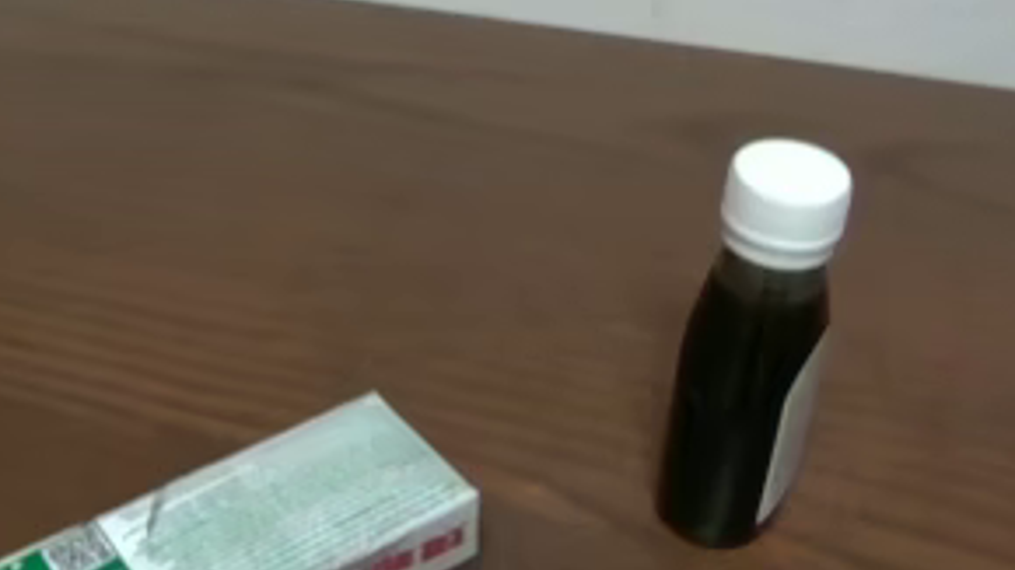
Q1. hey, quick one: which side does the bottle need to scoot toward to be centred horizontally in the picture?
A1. left

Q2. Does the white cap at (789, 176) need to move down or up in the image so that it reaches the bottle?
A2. down

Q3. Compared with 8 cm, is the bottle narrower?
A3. yes

